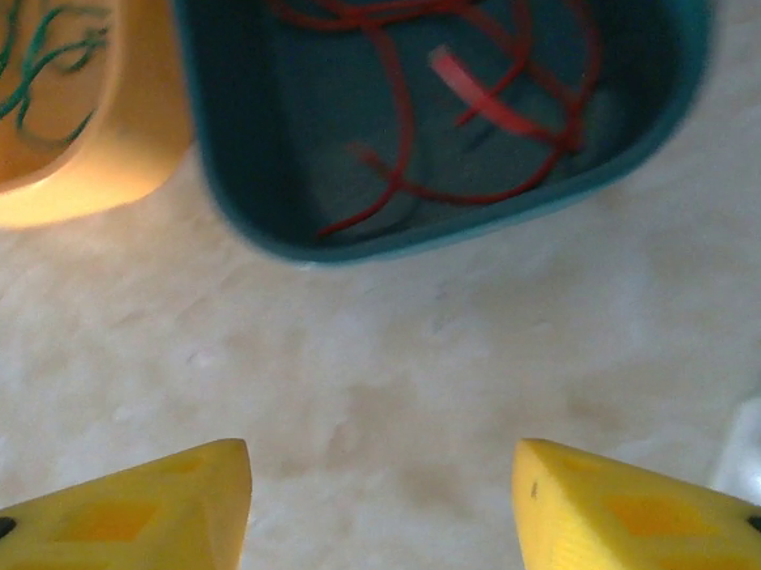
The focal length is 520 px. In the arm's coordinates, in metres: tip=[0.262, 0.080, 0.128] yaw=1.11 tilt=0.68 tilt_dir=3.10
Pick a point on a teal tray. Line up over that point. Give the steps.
Teal tray: at (283, 94)
Spot straight below the gripper: (471, 405)
Error right in the picture ≈ -0.082 m
Error up in the picture ≈ 0.141 m
Picture right, in the arm's axes = (cos(yaw), sin(yaw)) = (cos(1.11), sin(1.11)) = (0.445, 0.896)
Picture up, in the arm's axes = (-sin(yaw), cos(yaw)) = (-0.896, 0.445)
Move = error right × picture right + error up × picture up = -0.082 × (0.445, 0.896) + 0.141 × (-0.896, 0.445) = (-0.163, -0.011) m
New position = tip + move = (0.262, 0.080) + (-0.163, -0.011) = (0.099, 0.069) m
Length of the move = √((-0.163)² + (-0.011)²) = 0.163 m
Lined up before moving (within 0.02 m)? 0.163 ≥ 0.02, so no
